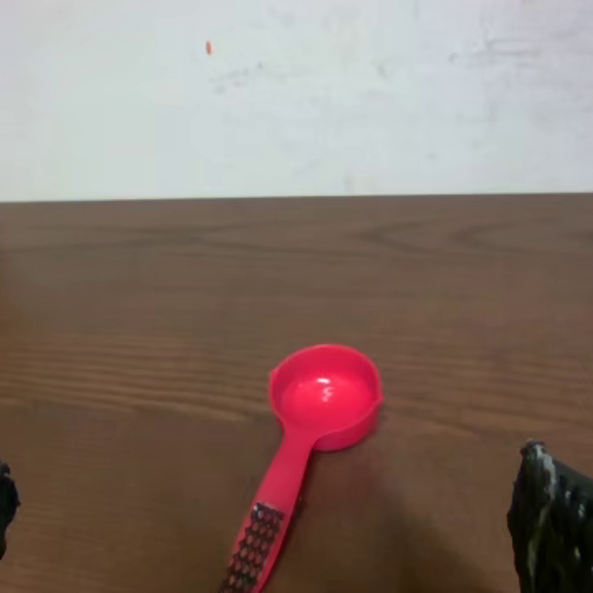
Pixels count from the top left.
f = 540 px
- How much reach is still needed along the approach axis to get level with the red scoop @ column 325, row 394?
A. 0.12 meters
B. 0.07 meters
C. 0.20 meters
- C.
- The red scoop @ column 325, row 394: left or right of the hand?
A. left
B. right
- B.
- If I'm the end effector, what's the offset to the handle @ column 259, row 537 from my fingertips?
A. 0.00 meters to the left, 0.14 meters up, 0.10 meters forward
B. 0.00 meters to the left, 0.14 meters down, 0.10 meters forward
- B.
